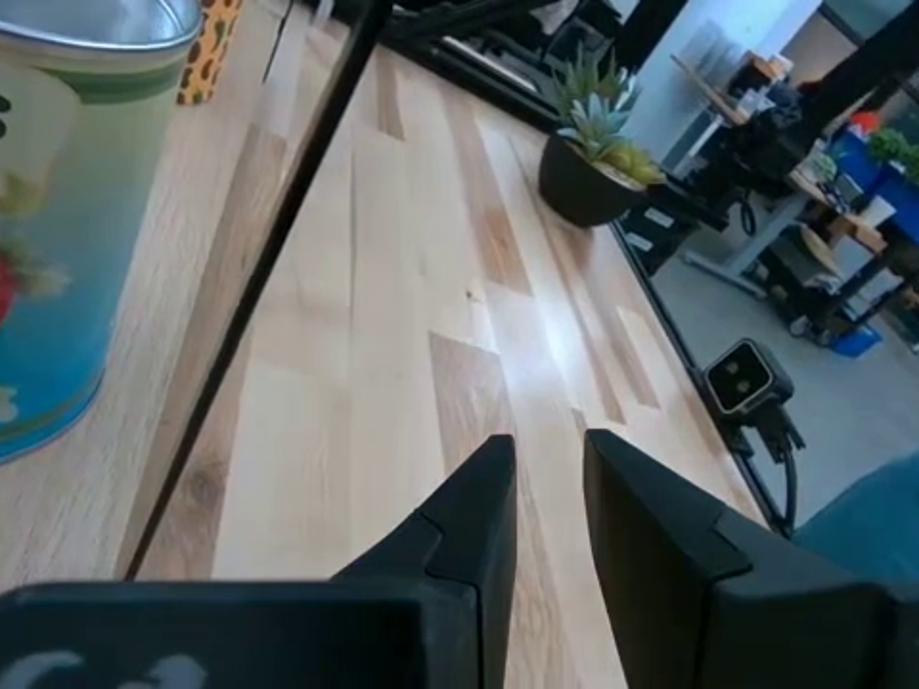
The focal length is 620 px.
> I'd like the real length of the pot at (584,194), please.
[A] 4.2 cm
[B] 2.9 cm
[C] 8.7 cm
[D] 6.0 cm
C
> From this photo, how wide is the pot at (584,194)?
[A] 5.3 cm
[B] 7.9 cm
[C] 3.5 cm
A
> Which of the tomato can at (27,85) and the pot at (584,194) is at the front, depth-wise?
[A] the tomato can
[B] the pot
A
